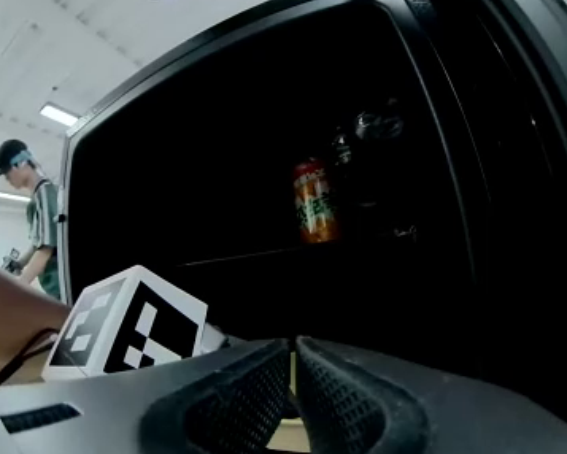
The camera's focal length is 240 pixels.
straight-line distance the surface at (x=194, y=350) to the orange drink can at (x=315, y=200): 0.222 meters.
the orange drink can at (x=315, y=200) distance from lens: 0.300 meters.
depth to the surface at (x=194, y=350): 0.127 meters.
